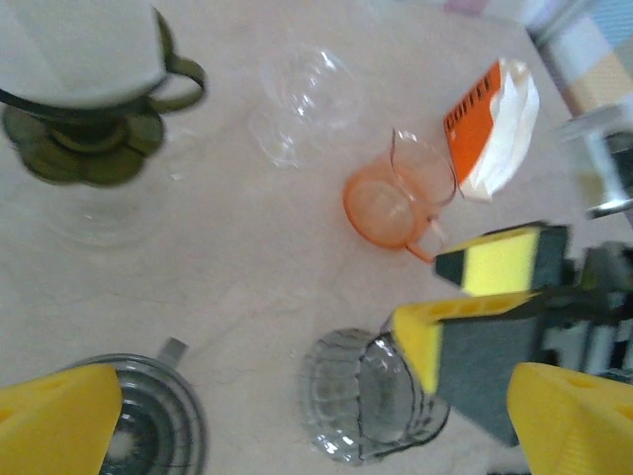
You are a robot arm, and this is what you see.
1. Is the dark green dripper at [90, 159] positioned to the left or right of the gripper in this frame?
Left
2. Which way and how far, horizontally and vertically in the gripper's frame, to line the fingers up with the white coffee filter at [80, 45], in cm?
11.8 centimeters left / 7.5 centimeters up
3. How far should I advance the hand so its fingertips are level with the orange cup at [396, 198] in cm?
36.8 centimeters
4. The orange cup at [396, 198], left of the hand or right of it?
Right
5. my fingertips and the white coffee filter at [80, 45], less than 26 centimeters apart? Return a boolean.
True
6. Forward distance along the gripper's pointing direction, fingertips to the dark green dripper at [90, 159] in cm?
18.0 centimeters
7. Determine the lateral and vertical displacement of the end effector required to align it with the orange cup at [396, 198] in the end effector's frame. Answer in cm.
10.2 centimeters right / 8.7 centimeters down
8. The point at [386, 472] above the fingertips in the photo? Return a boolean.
False
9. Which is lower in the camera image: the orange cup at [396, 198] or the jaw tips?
The jaw tips
